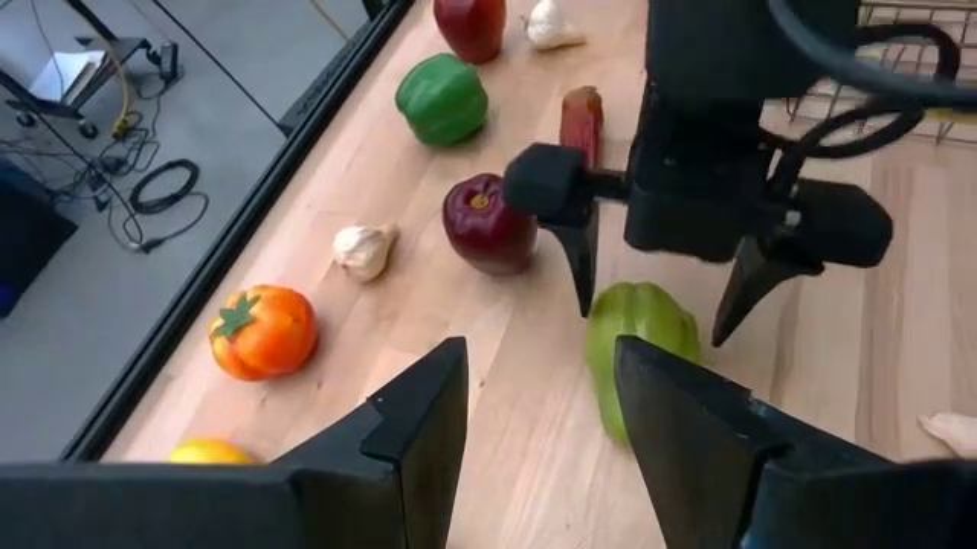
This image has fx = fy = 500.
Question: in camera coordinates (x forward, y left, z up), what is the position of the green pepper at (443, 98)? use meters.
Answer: (0.462, 0.046, 0.170)

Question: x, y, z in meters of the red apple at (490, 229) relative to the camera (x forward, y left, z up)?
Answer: (0.358, 0.001, 0.036)

